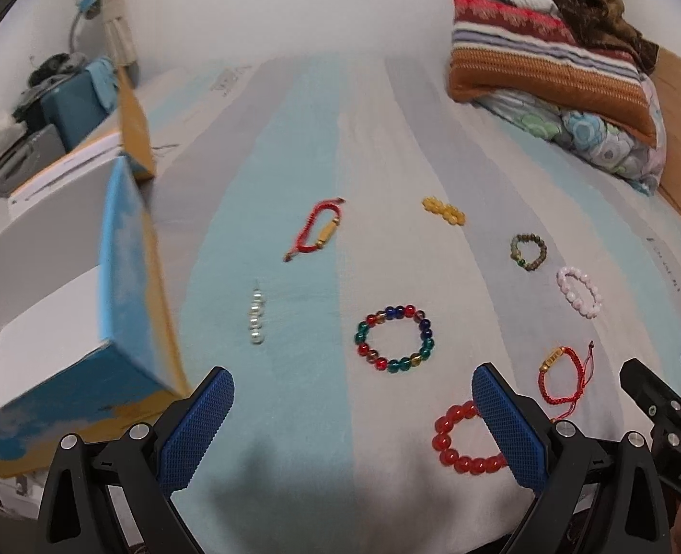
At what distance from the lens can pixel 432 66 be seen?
87.4cm

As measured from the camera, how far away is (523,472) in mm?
57

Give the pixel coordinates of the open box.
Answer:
(67,310)

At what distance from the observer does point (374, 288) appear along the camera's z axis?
27.0 cm

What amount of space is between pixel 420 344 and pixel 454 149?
1.365 ft

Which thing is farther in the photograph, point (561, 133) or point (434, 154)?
point (561, 133)

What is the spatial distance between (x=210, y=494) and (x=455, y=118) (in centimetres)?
81.9

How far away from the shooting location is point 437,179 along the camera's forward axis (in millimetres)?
402

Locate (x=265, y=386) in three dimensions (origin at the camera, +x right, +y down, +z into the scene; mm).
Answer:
(-59, 84, 213)

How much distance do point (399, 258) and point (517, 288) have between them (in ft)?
0.443

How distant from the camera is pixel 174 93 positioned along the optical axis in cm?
73.2

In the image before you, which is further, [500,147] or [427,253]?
[500,147]

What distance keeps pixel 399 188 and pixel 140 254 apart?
0.318 meters

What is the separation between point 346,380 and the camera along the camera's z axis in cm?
21.8

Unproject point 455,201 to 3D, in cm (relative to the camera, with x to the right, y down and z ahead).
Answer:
(15.3, -10.2, 36.6)

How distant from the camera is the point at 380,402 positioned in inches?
8.16

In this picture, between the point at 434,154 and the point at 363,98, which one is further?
the point at 363,98

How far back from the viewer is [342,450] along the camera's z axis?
0.604 ft
